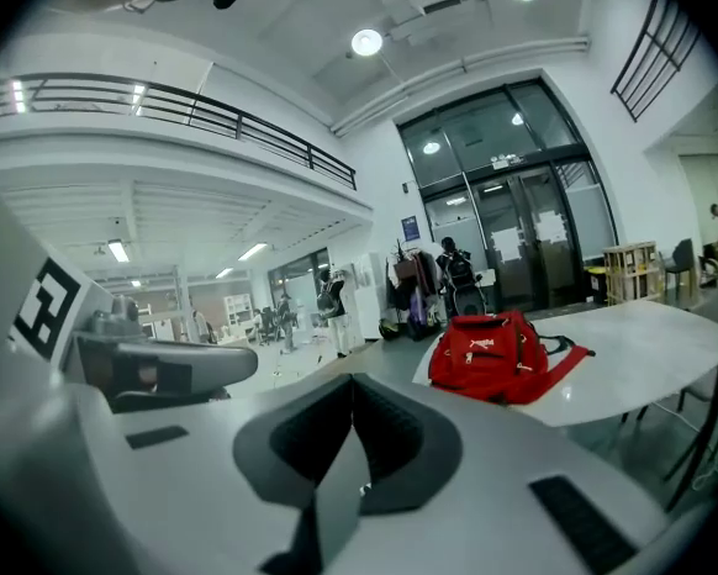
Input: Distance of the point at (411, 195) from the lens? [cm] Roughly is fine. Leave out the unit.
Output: 325
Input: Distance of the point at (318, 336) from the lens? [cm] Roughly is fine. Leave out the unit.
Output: 486
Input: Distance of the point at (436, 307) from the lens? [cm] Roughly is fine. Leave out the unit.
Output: 304
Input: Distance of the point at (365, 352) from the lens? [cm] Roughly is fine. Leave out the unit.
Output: 307
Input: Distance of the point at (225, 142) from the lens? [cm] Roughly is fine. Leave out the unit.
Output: 132
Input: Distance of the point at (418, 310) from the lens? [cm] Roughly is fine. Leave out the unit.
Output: 289
